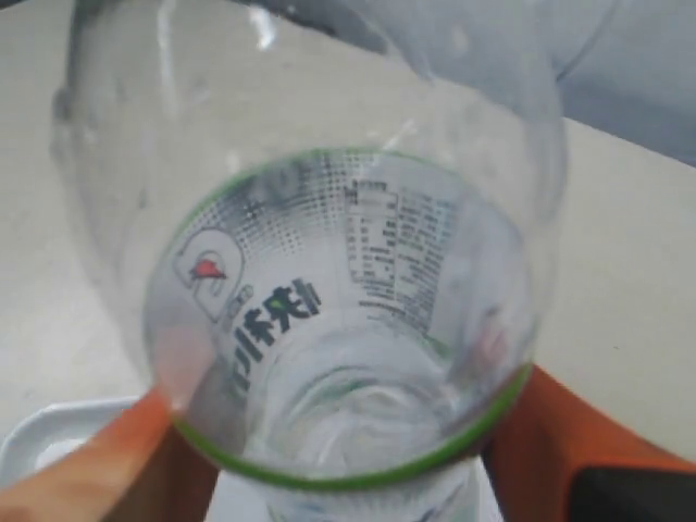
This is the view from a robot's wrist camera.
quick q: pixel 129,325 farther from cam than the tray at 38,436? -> yep
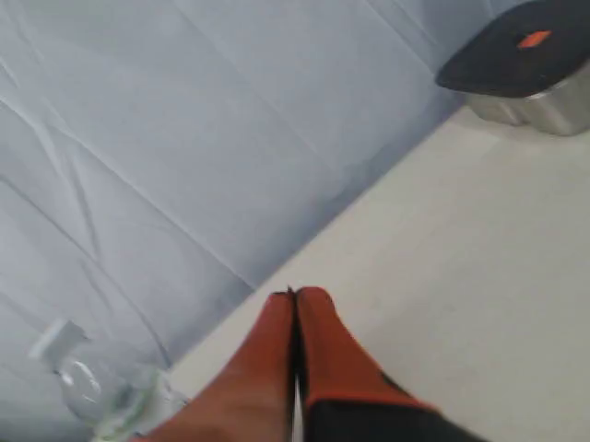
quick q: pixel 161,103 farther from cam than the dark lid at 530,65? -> yep
